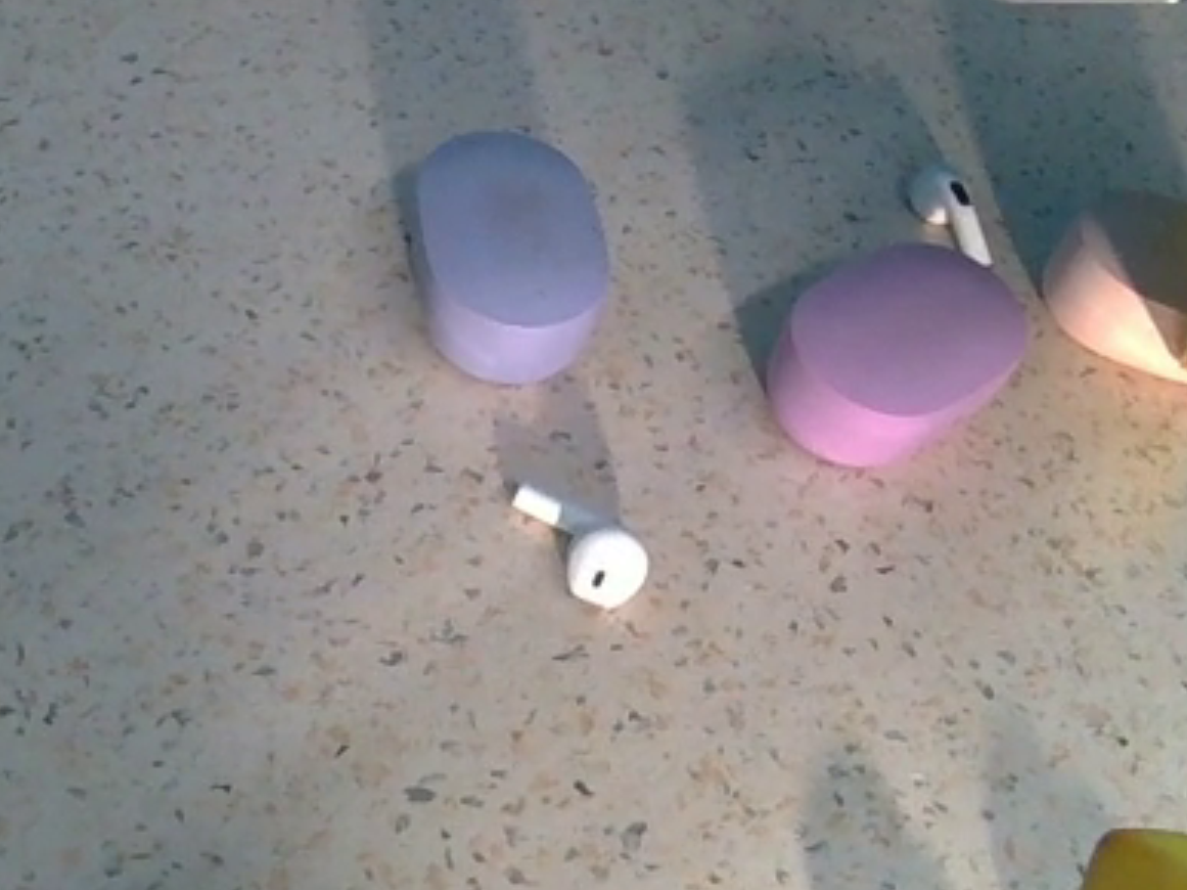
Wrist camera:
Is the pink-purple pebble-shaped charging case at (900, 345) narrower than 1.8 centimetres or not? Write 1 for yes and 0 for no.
0
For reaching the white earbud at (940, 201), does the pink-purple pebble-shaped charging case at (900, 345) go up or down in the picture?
up
